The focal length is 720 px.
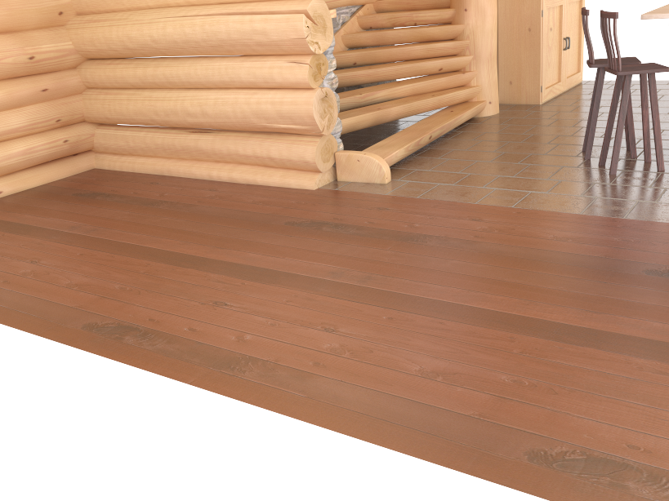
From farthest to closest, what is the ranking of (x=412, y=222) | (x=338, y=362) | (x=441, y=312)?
(x=412, y=222) > (x=441, y=312) > (x=338, y=362)

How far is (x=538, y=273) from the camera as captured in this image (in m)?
4.35

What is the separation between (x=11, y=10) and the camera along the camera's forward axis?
713cm

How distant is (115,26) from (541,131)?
4.59m

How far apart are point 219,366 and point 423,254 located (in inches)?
68.6

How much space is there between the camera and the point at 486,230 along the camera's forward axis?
16.8 ft

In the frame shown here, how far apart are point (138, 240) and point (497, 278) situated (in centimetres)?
282

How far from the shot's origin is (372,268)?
4656mm

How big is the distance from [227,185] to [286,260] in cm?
223

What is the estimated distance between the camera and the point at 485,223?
525 centimetres

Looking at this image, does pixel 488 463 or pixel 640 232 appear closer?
pixel 488 463

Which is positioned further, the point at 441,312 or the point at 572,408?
the point at 441,312

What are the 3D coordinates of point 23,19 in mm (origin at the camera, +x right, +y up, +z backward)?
(-3131, 2330, -7259)

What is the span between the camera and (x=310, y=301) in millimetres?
4257

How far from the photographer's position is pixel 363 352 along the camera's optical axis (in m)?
3.63

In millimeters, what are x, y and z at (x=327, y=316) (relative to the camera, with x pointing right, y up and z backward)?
(-41, -368, -4053)

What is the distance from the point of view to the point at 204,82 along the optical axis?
689cm

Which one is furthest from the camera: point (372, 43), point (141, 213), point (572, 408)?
point (372, 43)

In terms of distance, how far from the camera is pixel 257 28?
20.4ft

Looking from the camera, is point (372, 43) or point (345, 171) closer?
point (345, 171)

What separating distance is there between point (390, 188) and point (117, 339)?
3.07 m

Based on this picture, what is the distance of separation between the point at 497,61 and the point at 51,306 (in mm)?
6951

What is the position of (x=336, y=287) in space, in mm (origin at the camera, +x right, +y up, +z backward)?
(15, -227, -4416)
